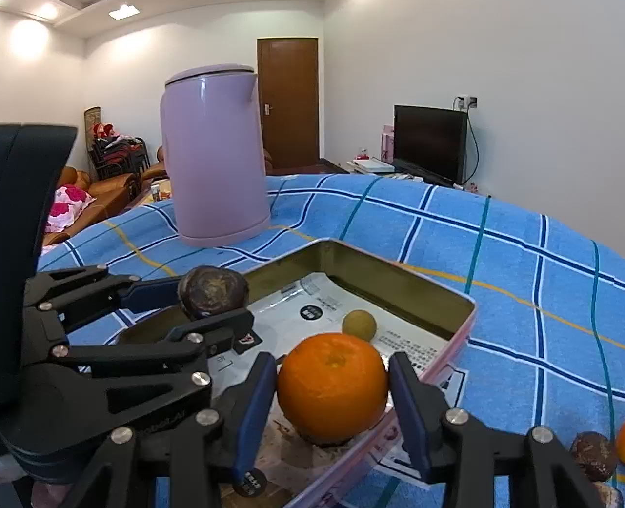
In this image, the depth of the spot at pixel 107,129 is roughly 3.11 m.
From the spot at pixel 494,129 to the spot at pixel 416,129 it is 0.61 m.
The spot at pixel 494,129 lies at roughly 1.35 m from the camera.
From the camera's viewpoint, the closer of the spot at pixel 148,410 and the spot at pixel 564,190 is the spot at pixel 148,410.
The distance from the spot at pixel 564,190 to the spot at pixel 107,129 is 4.69 m.
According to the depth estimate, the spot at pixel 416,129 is 1.87 m from the camera.
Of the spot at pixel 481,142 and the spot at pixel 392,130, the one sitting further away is the spot at pixel 392,130.
